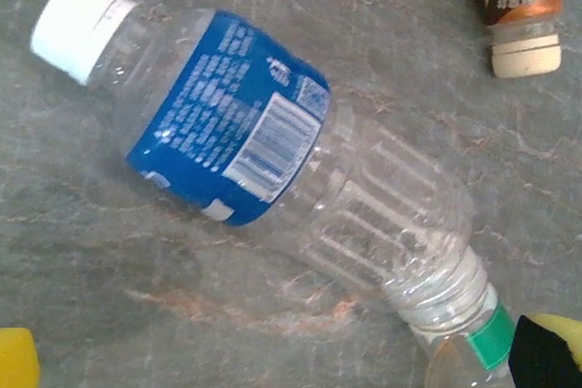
Query: Tap the blue-labelled bottle at x=229, y=122 on its side nearest the ribbed white cap at x=84, y=12. Does it scoot right or left as the camera sees it?
Result: right
Query: Could the gripper sweep through the whole left half of the photo and hit the ribbed white cap at x=84, y=12?
Result: yes
